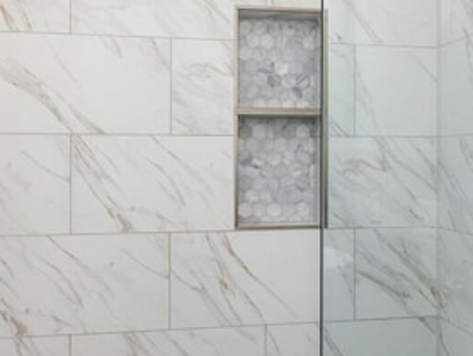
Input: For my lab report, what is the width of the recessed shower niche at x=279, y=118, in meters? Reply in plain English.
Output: Measured across, the recessed shower niche at x=279, y=118 comes to 0.24 meters.
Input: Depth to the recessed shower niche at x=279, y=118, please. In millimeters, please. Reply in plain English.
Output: Seen from the camera, the recessed shower niche at x=279, y=118 lies at a depth of 2015 millimeters.
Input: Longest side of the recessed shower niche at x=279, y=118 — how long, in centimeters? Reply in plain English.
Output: The object referred to as the recessed shower niche at x=279, y=118 is roughly 61 centimeters long.
